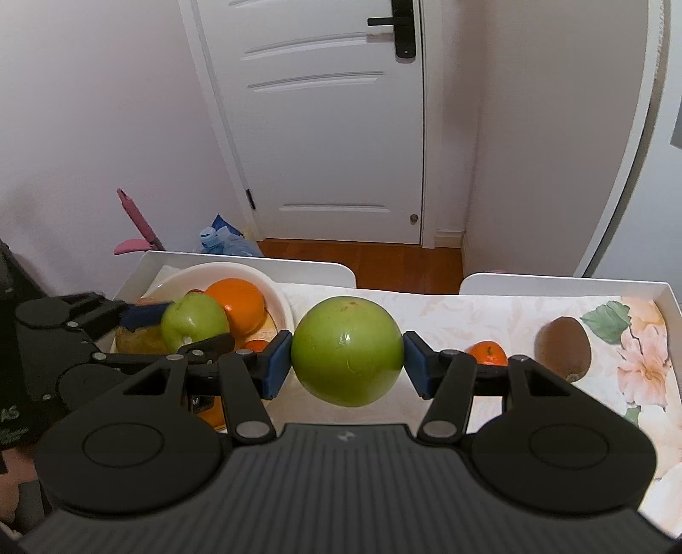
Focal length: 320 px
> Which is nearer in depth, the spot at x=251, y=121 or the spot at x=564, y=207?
The spot at x=564, y=207.
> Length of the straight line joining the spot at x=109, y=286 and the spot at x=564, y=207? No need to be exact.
About 104 cm.
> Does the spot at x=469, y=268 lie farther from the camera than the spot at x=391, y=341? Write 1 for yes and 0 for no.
1
